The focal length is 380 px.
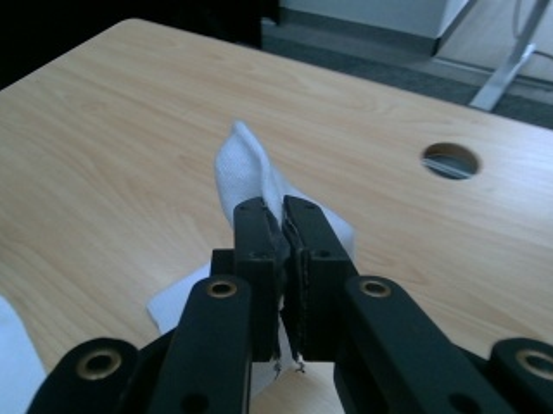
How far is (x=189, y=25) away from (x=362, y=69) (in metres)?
0.697

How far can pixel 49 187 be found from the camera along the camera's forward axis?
0.362 m

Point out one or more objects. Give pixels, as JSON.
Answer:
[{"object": "pinched sock", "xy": [244, 168]}]

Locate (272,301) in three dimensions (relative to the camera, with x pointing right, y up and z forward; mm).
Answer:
(-1, -19, 78)

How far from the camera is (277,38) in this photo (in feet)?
5.670

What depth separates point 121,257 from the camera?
306 mm

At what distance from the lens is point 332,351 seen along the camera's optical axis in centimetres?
8.0

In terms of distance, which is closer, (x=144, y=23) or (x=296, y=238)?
(x=296, y=238)

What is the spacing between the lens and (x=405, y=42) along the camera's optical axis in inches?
61.94

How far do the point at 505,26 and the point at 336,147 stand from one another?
67.46 inches

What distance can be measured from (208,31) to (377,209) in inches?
52.00

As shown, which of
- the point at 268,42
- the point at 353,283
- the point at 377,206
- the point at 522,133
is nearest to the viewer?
the point at 353,283

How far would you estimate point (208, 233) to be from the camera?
319mm

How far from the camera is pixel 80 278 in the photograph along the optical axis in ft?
0.966

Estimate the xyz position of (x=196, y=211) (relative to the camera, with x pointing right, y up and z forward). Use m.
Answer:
(-0.073, -0.004, 0.335)

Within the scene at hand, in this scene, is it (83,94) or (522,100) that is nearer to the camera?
(83,94)

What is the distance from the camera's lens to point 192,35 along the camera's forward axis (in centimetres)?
54.6

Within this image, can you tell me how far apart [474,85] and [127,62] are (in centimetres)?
131.9
